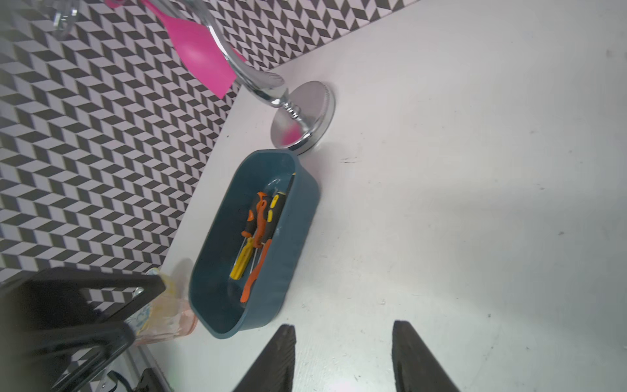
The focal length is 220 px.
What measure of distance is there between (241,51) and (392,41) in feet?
1.411

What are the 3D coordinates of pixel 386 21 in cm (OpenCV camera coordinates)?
(10.4, -30.5, 39.0)

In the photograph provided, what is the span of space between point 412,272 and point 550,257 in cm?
10.8

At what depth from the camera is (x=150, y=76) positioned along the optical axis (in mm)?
521

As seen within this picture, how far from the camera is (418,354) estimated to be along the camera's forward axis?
7.0 centimetres

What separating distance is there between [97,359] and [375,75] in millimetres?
425

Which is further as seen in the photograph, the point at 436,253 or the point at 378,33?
the point at 378,33

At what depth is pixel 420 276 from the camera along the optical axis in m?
0.222

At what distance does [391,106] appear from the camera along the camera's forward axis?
1.041ft

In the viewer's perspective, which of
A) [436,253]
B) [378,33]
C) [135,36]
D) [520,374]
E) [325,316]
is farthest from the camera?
[135,36]

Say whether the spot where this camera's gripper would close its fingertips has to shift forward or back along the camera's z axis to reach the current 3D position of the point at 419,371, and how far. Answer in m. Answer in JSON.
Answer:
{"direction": "back", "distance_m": 0.031}

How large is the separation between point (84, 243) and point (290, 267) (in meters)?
0.504

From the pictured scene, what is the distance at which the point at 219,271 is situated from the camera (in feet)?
1.192

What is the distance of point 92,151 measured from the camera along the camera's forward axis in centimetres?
46.3

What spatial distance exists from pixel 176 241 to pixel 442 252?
23.62 inches

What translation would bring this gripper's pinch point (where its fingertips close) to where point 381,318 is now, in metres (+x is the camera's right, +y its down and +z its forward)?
(0.050, 0.059, 0.134)

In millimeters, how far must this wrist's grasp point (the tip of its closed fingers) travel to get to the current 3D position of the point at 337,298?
176

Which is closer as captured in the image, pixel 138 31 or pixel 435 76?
pixel 435 76

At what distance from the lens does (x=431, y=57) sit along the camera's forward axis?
1.014ft

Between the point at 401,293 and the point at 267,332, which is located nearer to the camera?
the point at 401,293

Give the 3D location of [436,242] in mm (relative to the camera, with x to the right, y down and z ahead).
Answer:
(110, 36, 224)

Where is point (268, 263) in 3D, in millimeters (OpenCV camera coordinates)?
(-72, 67, 264)

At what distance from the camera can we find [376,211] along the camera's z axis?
272 millimetres

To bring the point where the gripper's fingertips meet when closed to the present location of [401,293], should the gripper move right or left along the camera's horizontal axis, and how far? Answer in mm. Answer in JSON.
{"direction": "right", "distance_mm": 70}

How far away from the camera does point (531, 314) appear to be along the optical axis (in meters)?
0.170

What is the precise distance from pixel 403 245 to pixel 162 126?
0.633 metres

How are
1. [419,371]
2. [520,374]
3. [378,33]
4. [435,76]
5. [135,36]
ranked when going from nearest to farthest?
[419,371], [520,374], [435,76], [378,33], [135,36]
